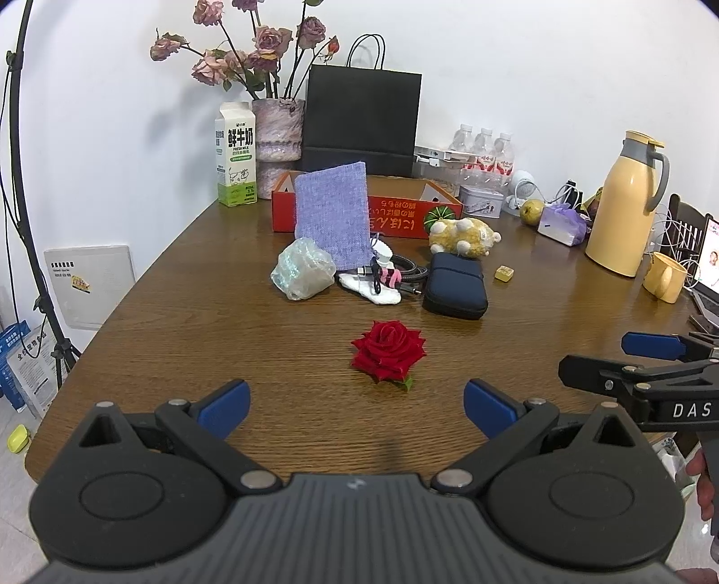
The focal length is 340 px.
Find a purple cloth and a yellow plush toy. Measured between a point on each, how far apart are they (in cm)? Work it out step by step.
Purple cloth: pixel (333, 210), depth ≈ 40.4 cm
Yellow plush toy: pixel (468, 238), depth ≈ 42.2 cm
Gap across the image ≈ 17.8 cm
Depth gap = 42.2 - 40.4 = 1.8 cm
Straight-line distance = √(gap across the image² + depth gap²) = √(17.8² + 1.8²) = 17.9 cm
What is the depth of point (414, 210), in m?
0.543
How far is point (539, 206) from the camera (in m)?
0.735
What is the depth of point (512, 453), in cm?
6.7
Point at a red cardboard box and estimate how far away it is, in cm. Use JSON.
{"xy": [405, 207], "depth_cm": 53.9}
